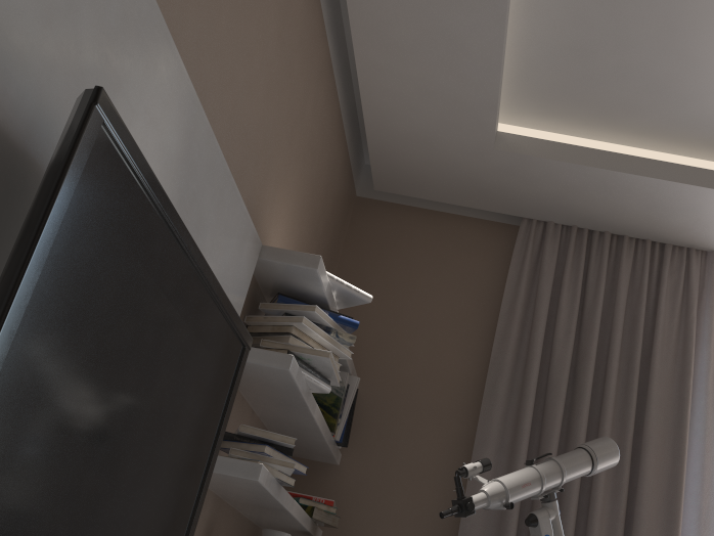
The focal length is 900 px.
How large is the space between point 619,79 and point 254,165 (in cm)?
149

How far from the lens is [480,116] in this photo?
11.5 feet

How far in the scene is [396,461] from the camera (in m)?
3.85

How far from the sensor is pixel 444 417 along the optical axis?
12.8 feet

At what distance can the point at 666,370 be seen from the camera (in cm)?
377

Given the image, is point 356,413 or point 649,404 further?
point 356,413

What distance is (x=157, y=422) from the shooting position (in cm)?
185

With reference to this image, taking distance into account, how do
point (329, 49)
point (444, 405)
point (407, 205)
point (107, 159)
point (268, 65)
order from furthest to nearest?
point (407, 205) > point (444, 405) > point (329, 49) > point (268, 65) > point (107, 159)

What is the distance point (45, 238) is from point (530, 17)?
2.32 metres

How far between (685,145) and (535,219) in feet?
2.63

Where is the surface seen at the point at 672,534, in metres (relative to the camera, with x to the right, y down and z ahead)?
(1.25, 1.06, 3.42)

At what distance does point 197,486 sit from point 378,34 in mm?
1763

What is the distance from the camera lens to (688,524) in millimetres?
3498

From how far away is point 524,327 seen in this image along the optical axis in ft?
13.1

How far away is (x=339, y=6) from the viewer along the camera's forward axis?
11.2 feet

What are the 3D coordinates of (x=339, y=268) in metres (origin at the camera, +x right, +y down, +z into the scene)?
(-0.08, 0.00, 4.25)

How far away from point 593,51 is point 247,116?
4.57 ft

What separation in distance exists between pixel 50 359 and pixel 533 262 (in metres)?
2.98

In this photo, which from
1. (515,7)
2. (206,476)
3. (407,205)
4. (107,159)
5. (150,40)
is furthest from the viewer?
(407,205)

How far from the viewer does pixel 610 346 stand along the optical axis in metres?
3.84

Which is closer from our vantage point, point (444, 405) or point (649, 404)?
point (649, 404)

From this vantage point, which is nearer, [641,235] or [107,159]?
[107,159]

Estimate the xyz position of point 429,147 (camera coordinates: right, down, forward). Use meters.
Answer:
(0.31, -0.51, 3.83)
